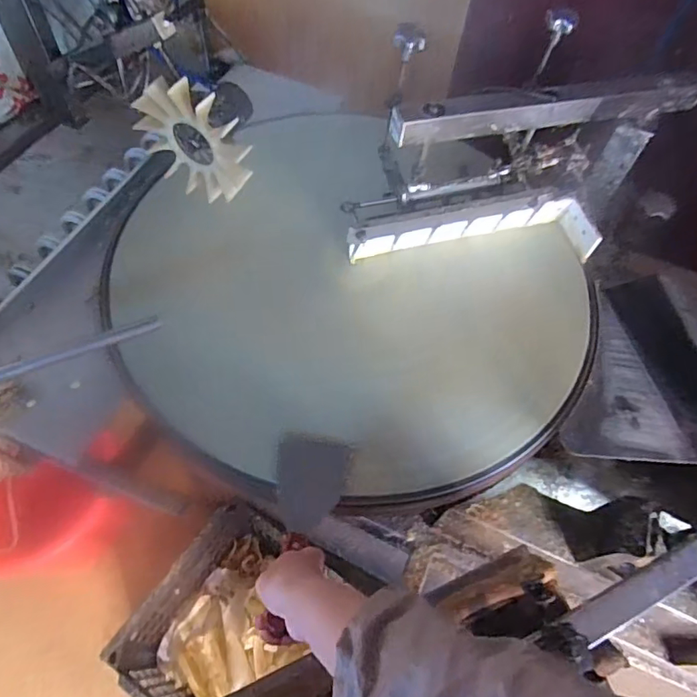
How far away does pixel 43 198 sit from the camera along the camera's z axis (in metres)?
1.083

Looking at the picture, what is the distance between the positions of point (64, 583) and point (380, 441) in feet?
2.815

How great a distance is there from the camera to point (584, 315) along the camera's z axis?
2.440ft

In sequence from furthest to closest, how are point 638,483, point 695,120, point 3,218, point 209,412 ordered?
point 695,120, point 3,218, point 638,483, point 209,412

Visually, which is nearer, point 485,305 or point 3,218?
point 485,305

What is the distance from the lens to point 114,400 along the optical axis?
0.691 m

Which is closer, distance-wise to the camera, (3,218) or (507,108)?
(507,108)

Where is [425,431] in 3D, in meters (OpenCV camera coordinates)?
(0.094, 0.102, 0.635)

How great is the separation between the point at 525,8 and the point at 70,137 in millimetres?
1280

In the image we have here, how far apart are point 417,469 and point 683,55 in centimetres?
146.5

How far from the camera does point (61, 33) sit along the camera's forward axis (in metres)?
0.692

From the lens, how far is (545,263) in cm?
78.4

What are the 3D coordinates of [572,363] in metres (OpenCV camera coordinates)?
(0.304, 0.020, 0.703)

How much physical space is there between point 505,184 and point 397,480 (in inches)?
18.05

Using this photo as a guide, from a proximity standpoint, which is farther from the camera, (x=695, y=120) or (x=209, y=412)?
(x=695, y=120)

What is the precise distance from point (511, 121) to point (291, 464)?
0.539m

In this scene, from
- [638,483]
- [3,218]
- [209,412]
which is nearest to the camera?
[209,412]

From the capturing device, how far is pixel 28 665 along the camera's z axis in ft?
3.341

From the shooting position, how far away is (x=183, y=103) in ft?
1.999

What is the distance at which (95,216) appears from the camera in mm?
810

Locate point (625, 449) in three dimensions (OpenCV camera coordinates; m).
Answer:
(0.343, 0.125, 0.645)

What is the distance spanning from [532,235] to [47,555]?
1124mm

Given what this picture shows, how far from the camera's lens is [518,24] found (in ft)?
4.934
